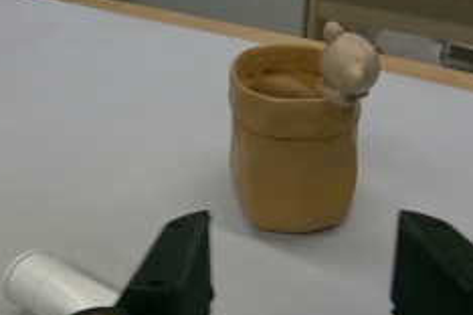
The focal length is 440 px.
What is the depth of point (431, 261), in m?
0.08
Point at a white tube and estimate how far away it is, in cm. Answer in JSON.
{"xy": [45, 285], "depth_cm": 18.5}
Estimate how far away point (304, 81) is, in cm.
25.6
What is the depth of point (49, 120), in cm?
33.2
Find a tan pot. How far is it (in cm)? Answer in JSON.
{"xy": [292, 130], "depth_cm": 20.2}
